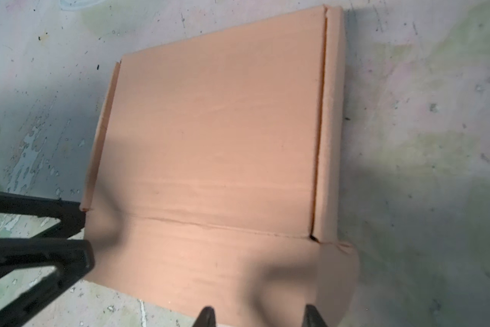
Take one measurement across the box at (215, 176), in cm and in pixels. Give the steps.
Actual span ≈ 14.3 cm
Edge pixels: (207, 34), (225, 323)
Apparent span = √((225 − 207)² + (323 − 34)²) = 290 px
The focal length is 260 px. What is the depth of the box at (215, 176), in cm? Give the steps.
Distance from the camera = focal length × actual span ÷ apparent span = 260 × 14.3 ÷ 290 = 12.8 cm
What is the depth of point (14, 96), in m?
0.337
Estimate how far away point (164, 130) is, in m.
0.151
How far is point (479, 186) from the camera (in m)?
0.119
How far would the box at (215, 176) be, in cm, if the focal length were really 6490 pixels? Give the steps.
Distance from the camera = focal length × actual span ÷ apparent span = 6490 × 14.3 ÷ 290 = 320.0 cm
